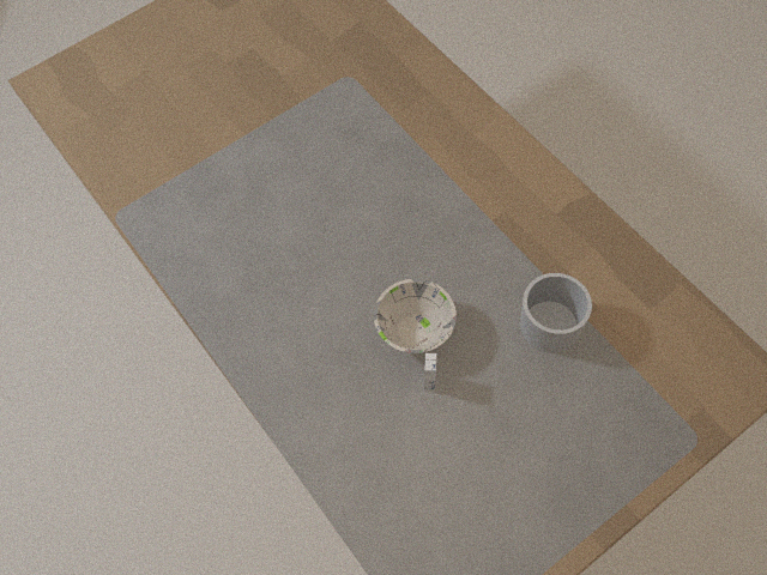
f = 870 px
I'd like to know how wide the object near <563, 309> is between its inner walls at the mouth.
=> 69 mm
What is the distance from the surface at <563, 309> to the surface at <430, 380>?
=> 196 mm
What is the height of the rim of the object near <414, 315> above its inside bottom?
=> 43 mm
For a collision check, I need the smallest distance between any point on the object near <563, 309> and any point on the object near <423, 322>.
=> 78 mm
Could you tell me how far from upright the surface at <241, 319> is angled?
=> 90 deg
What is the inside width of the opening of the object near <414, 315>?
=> 88 mm
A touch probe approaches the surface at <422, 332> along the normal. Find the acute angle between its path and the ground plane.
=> 90 deg
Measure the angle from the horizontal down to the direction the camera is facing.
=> 62 deg
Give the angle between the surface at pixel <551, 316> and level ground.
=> 0 deg
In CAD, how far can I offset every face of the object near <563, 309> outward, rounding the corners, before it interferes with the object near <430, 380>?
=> 114 mm
